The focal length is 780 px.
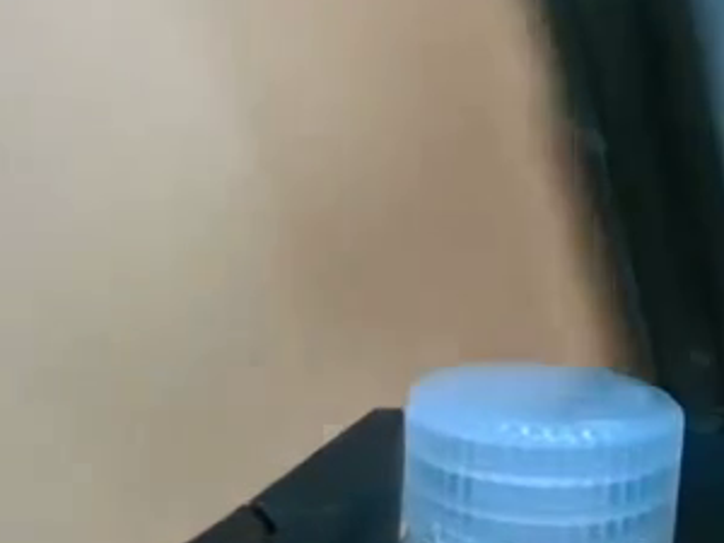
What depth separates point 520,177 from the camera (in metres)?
0.134

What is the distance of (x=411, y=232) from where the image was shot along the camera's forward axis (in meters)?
0.138

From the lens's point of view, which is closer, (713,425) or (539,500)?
(539,500)

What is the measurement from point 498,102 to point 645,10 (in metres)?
0.028

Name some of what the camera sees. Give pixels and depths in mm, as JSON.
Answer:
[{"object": "white ribbed cap", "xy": [546, 464], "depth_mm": 79}]

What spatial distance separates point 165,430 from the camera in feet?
0.494

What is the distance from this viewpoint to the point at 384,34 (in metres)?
0.132

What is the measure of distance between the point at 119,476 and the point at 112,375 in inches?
0.82

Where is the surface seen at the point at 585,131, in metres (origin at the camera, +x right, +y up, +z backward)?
(0.038, 0.024, -0.132)

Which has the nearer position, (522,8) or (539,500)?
(539,500)

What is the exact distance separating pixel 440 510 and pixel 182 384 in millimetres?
77

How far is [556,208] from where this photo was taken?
0.135 metres

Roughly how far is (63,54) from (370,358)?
74 millimetres

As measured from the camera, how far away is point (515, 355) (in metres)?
0.141

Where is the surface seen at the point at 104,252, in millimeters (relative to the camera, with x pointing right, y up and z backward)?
(-46, 3, -144)

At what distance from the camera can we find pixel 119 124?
0.457ft

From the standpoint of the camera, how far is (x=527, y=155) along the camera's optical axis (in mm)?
133
